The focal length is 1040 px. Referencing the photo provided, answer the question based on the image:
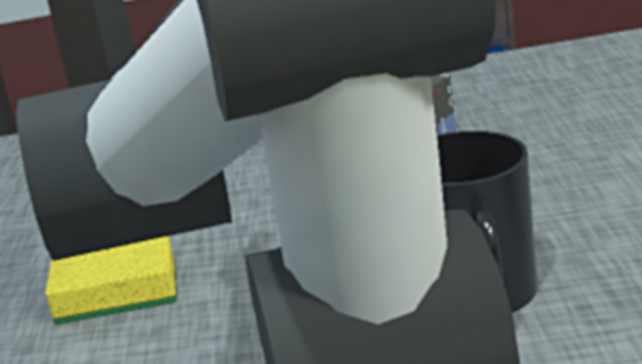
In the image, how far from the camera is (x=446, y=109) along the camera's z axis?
1039 millimetres

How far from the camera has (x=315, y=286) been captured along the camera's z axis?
0.378 m

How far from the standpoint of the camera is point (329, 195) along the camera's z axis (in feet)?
1.165

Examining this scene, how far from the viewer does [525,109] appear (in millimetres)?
1094

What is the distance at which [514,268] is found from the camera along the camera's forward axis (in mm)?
754

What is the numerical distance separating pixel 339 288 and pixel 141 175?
0.349 ft

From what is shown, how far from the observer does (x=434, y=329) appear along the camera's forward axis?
1.243 ft

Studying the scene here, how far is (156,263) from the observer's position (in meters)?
0.835

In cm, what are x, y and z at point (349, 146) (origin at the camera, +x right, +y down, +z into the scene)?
(0.9, -1.2, 34.5)

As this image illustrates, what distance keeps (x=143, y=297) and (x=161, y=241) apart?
59 mm

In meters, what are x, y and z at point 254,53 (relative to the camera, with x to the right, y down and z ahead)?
(-0.020, -0.039, 0.315)

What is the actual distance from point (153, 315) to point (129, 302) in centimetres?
2.3

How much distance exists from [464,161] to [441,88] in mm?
232

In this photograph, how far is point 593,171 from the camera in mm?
948

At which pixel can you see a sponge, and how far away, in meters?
[112, 281], 0.820 meters
